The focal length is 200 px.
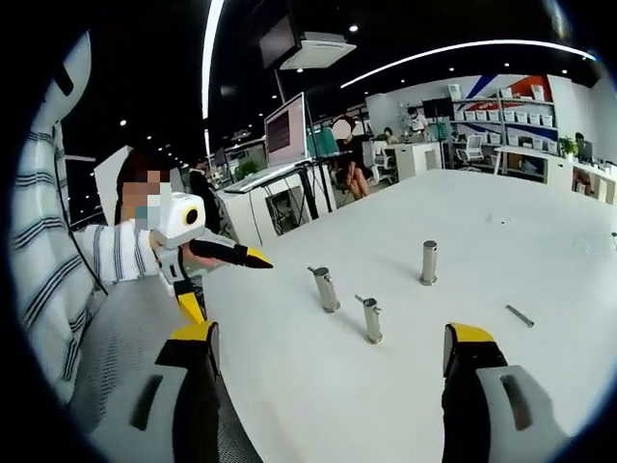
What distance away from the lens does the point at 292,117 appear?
64.2cm

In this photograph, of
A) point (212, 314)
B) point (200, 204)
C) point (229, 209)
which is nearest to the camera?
point (200, 204)

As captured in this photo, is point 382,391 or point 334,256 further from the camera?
point 334,256

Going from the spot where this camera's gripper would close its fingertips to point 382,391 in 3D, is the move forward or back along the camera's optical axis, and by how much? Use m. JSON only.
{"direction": "forward", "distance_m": 0.023}

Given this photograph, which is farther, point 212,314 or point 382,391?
point 212,314

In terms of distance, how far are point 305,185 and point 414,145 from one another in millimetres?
2956

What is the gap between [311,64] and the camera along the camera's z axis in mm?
2534

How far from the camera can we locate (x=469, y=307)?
200mm

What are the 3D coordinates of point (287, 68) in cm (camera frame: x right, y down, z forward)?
(-55.9, -278.0, 249.2)

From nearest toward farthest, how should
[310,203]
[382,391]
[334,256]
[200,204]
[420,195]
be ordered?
[382,391] < [200,204] < [334,256] < [420,195] < [310,203]

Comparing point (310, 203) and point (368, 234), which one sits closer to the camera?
point (368, 234)

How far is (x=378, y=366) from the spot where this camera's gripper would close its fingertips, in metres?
0.106

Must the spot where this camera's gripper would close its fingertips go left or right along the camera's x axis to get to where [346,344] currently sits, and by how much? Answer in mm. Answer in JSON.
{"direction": "right", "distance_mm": 25}

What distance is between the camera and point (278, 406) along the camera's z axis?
0.152 m

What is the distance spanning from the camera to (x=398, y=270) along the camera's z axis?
31.6cm

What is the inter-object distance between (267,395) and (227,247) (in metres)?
0.218

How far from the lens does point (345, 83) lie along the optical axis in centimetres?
400.0

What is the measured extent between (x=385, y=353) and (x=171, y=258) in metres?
0.284

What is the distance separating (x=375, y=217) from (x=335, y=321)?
0.355 m

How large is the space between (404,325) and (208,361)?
0.218m

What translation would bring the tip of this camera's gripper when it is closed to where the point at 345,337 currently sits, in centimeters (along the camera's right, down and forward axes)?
(2.5, 6.0, 10.0)

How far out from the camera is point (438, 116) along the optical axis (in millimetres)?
2742

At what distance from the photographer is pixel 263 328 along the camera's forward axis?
26.6cm

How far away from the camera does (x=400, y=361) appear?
0.570 feet

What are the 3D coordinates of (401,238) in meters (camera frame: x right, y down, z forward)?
(0.166, 0.005, 0.402)

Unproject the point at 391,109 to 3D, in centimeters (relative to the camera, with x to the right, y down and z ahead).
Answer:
(198.6, -357.9, 472.3)

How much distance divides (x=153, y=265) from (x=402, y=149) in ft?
11.592
